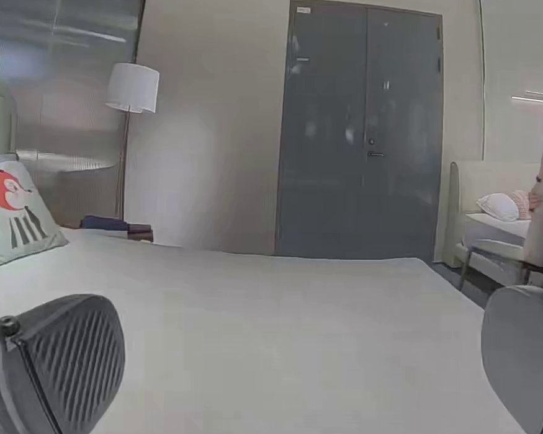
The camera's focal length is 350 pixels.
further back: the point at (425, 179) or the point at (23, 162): The point at (425, 179).
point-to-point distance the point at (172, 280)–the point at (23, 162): 1.29 m.
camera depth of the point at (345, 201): 2.97 m.
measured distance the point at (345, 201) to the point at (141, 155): 1.82 m.
